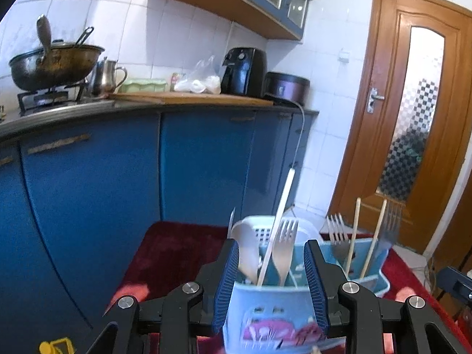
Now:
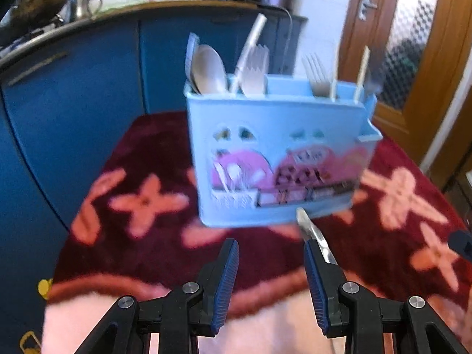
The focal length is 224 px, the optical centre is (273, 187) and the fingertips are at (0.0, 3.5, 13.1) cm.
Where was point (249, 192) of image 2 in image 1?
[273, 341]
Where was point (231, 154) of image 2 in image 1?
[263, 321]
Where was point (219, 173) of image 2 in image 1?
[251, 332]
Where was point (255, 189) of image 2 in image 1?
[279, 339]
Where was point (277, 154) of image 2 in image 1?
[300, 318]
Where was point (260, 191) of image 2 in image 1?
[282, 340]
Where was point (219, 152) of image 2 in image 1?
[253, 320]
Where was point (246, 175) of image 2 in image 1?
[274, 333]
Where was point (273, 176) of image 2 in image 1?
[296, 332]
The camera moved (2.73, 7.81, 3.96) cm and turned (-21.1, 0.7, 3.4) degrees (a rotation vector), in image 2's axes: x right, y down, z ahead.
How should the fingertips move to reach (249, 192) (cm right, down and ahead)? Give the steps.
Same point in image 1: (273, 341)
Lens distortion: too large to triangulate
Depth ≈ 20.6 cm
Right of the camera = (x - centre x) · depth / focal length = (249 - 273) · 20.6 / 224 = -2.2 cm
Down from the camera = (y - centre y) · depth / focal length = (192 - 187) · 20.6 / 224 = 0.5 cm
From the fingertips = (right, down, depth) - fingertips = (-2.2, 0.5, 20.6) - (0.0, 3.5, 13.1) = (-2.2, -3.0, 7.5) cm
Would the fingertips close on that exact spot? no
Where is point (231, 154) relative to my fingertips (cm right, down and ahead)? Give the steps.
Same point in image 1: (263, 321)
Lens distortion: too large to triangulate
Depth ≈ 17.5 cm
Right of the camera = (x - centre x) · depth / focal length = (231 - 273) · 17.5 / 224 = -3.3 cm
Down from the camera = (y - centre y) · depth / focal length = (154 - 187) · 17.5 / 224 = -2.6 cm
From the fingertips = (right, down, depth) - fingertips = (-3.3, -2.6, 17.5) - (0.0, 3.5, 13.1) = (-3.3, -6.1, 4.4) cm
Would the fingertips close on that exact spot? no
